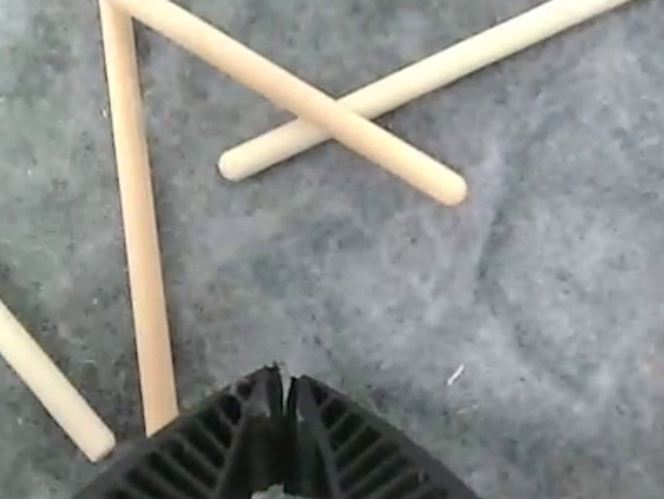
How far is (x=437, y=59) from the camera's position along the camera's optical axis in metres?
0.143

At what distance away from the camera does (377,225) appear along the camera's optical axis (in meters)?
0.140

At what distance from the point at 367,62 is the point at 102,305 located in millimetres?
67

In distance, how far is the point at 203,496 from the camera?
0.098m

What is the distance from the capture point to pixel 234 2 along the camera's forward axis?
0.488 feet

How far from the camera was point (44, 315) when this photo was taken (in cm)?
13.9

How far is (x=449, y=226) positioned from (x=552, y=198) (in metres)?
0.019

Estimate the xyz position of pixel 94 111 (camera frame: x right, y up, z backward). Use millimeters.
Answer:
(-46, 26, -146)

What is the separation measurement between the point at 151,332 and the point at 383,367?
4.2cm

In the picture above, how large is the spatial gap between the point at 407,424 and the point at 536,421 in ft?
0.073

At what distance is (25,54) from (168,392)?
7.2 centimetres

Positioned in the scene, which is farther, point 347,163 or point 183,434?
point 347,163

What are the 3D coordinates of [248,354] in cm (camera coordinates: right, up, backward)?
(-1.5, -1.9, -13.7)

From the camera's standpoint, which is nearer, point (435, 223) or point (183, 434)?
point (183, 434)

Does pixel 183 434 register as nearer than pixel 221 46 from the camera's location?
Yes

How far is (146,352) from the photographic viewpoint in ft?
0.440

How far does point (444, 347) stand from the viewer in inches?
5.32

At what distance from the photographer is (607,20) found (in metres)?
0.143

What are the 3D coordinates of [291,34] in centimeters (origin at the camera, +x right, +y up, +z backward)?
(-0.8, 4.1, -14.7)

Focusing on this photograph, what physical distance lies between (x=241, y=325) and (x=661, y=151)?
82mm

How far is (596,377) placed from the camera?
133 millimetres
